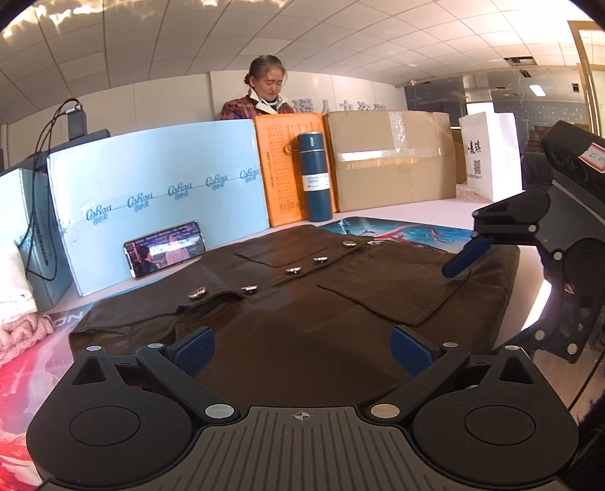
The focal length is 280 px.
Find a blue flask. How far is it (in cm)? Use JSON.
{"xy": [314, 175], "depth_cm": 64.8}
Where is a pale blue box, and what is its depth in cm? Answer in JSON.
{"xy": [159, 196], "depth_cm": 48.5}
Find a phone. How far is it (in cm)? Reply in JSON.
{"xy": [165, 247], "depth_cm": 49.3}
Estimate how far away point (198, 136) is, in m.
0.518
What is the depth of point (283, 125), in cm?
64.6
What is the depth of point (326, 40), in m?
2.952
